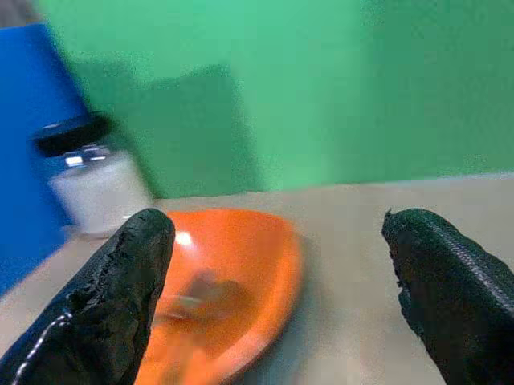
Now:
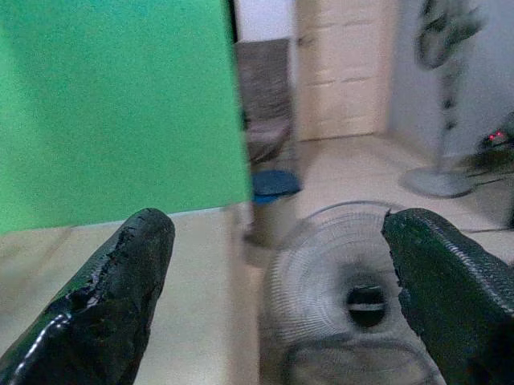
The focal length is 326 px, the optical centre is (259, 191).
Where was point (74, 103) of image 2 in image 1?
[425, 42]
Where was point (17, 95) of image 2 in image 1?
[362, 36]
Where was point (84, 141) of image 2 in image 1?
[419, 88]
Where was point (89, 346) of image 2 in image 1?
on the gripper
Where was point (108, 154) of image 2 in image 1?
[443, 103]
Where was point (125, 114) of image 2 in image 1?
[486, 52]
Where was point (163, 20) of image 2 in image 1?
out of view
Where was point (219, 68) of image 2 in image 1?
out of view
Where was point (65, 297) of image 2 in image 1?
on the gripper
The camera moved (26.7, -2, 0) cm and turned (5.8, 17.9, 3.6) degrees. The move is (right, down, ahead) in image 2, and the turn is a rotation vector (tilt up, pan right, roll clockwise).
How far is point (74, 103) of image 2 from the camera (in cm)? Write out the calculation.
In image 1: (425, 42)
Lens distortion: small
Corrected for the turn = (425, 42) rotated by (-5.8, -17.9, -3.6) degrees = (300, 86)
Shift in x = 300 - 74 = 226 px
Pixels from centre = 300 - 259 = 41 px
Depth = (focal length * move right - pixels from centre * move ahead) / shift = (326 * 26.7 - 41 * 0) / 226 = (8704.2 - 0) / 226 = 8704.2 / 226 = 38.5 cm
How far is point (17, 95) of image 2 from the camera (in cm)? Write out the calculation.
In image 1: (362, 36)
Lens distortion: small
Corrected for the turn = (362, 36) rotated by (-5.8, -17.9, -3.6) degrees = (247, 78)
Shift in x = 247 - 17 = 230 px
Pixels from centre = 247 - 259 = -12 px
Depth = (focal length * move right - pixels from centre * move ahead) / shift = (326 * 26.7 - (-12) * 0) / 230 = (8704.2 - 0) / 230 = 8704.2 / 230 = 37.8 cm
